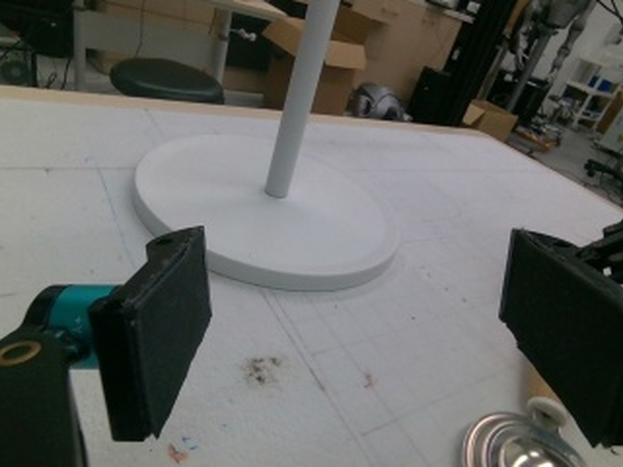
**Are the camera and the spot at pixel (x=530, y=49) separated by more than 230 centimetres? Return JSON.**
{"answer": true}

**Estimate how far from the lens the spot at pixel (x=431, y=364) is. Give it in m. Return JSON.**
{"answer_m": 0.239}

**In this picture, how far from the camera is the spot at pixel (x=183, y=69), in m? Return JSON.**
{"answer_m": 1.331}

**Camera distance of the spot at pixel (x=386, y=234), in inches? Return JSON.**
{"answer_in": 13.1}

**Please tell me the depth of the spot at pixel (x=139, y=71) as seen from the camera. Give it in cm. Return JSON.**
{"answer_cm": 120.5}

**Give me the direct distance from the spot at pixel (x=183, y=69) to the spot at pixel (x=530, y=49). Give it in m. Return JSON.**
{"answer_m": 3.036}

